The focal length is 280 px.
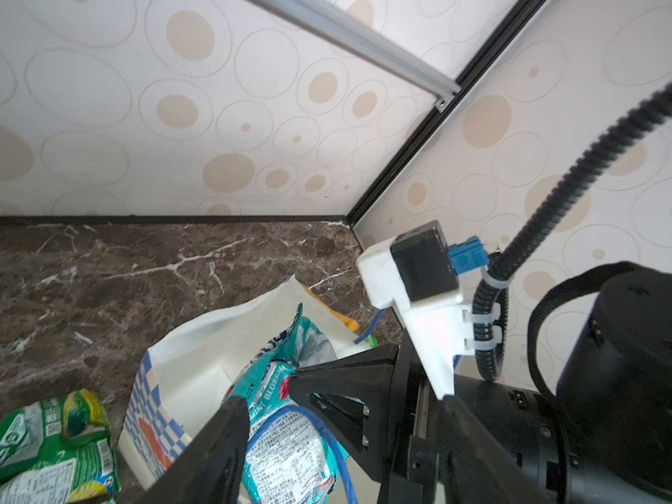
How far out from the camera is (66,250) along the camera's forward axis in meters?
0.457

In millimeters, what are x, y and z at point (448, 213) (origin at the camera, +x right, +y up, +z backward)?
(288, 90, -712)

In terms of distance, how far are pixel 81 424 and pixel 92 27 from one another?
0.441 metres

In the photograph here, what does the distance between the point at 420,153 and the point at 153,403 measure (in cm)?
75.1

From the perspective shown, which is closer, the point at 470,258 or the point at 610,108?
the point at 470,258

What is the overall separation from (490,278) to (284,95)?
49.3 centimetres

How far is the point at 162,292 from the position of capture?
0.497m

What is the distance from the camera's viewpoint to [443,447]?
9.0 cm

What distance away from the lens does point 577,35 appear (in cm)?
50.4

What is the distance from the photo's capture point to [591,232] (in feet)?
1.664

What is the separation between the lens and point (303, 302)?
31.6cm

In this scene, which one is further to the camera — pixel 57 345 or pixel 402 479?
pixel 57 345

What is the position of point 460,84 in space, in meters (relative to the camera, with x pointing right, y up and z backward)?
(0.287, 0.362, -0.644)

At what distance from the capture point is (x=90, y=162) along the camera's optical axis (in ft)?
1.503

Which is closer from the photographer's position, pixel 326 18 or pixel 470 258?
pixel 470 258

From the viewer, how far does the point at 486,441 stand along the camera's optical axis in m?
0.070

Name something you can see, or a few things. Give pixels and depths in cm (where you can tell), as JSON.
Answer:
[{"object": "teal packet", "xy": [286, 440], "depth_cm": 19.5}, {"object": "blue cord handle", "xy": [332, 441]}]
